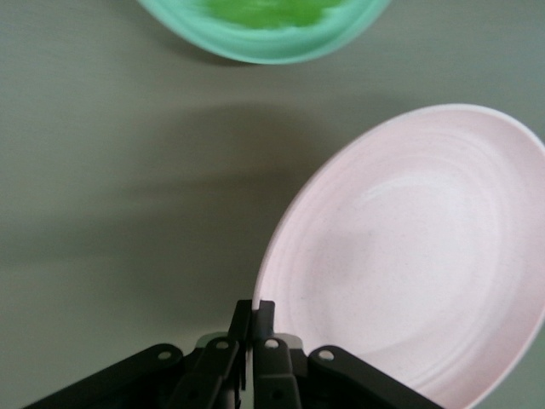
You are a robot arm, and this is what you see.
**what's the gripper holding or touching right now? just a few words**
the edge of a pink plate

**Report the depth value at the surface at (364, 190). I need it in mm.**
about 174 mm

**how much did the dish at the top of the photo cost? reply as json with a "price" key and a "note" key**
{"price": null, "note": "can't tell the price from a photo"}

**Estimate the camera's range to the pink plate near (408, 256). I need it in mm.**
about 195 mm

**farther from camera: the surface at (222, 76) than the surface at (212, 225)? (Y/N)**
N

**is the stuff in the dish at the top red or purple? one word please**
green

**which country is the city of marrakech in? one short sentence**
marrakech is in morocco.

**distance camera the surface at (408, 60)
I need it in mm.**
about 265 mm

